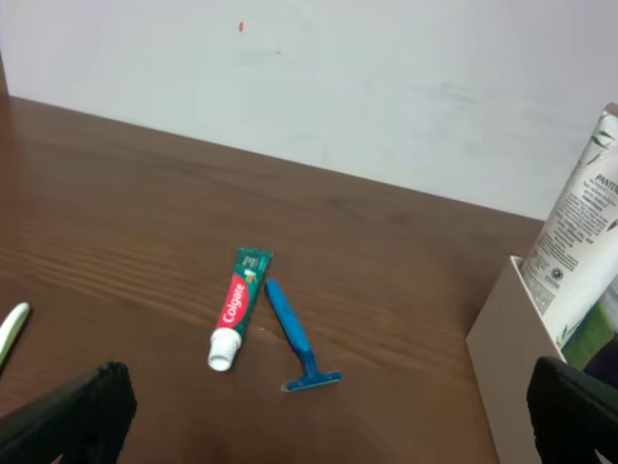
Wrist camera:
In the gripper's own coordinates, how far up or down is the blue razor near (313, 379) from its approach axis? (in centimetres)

The up/down move of the end effector in its own frame that lines it up with the blue razor near (313, 379) is 14.8 centimetres down.

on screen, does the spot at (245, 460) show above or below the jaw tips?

In the shot, the spot at (245, 460) is below the jaw tips.

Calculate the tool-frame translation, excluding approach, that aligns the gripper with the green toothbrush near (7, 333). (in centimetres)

Shift 20.8 centimetres to the left and 10.8 centimetres down.

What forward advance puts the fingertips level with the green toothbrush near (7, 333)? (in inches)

5.7 inches forward.

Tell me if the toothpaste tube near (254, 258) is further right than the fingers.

no

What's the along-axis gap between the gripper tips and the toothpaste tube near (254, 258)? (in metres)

Approximately 0.268 metres.

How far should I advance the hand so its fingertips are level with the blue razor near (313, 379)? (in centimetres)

Something like 14.7 centimetres.

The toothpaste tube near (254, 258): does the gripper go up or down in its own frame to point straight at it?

In gripper coordinates, the vertical direction toward the toothpaste tube near (254, 258) is down.

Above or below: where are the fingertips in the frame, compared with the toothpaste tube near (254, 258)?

The fingertips appear below the toothpaste tube near (254, 258) in the frame.

